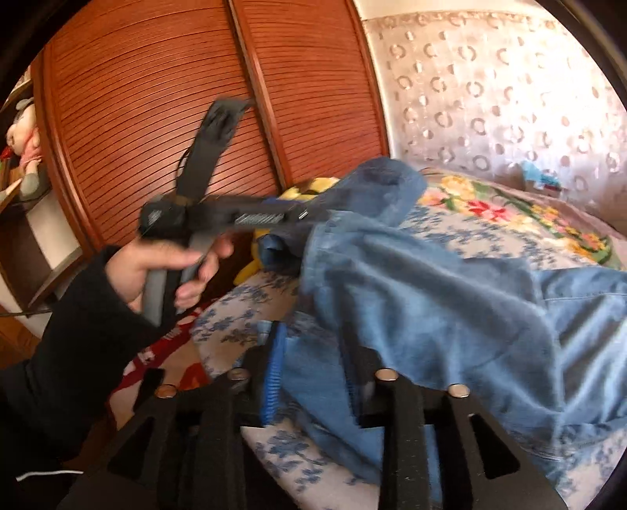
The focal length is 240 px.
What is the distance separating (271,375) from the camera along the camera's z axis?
8.3cm

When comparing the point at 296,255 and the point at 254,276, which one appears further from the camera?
the point at 254,276

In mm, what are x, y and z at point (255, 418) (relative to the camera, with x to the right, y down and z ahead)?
(-17, 47, 65)

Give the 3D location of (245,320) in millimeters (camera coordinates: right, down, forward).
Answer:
(-97, 78, 351)

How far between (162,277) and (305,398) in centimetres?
16.0

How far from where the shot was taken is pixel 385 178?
1.358ft

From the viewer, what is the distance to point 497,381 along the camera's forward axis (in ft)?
0.503

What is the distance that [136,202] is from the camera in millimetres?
547

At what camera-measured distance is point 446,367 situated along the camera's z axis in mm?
177

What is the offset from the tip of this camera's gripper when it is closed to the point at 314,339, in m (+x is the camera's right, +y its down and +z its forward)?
(0.002, 0.032, 0.100)

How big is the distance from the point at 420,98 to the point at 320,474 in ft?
7.302

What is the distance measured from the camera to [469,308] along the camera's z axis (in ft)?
0.687

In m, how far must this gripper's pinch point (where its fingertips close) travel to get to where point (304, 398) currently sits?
0.103

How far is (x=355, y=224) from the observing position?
0.294m

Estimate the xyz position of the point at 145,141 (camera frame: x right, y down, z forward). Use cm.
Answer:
(-46.6, -35.5, 50.5)

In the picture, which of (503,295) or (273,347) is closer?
(273,347)

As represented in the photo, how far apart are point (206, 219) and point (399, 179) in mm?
356

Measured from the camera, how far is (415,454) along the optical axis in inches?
1.71

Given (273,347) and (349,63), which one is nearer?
(273,347)

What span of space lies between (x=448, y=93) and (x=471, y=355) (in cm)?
200.1

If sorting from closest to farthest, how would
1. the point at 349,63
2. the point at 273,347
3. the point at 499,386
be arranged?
the point at 273,347, the point at 499,386, the point at 349,63

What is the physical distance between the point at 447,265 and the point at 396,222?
0.127 meters

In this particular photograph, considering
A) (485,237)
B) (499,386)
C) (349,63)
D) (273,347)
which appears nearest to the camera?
(273,347)

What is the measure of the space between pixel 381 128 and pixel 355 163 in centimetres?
29.3

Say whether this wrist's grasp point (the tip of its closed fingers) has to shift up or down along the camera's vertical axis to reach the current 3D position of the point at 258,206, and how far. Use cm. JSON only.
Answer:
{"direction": "up", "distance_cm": 8.1}

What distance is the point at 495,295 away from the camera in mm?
203

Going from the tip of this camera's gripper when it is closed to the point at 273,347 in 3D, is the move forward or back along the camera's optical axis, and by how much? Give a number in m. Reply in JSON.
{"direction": "back", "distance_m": 0.033}
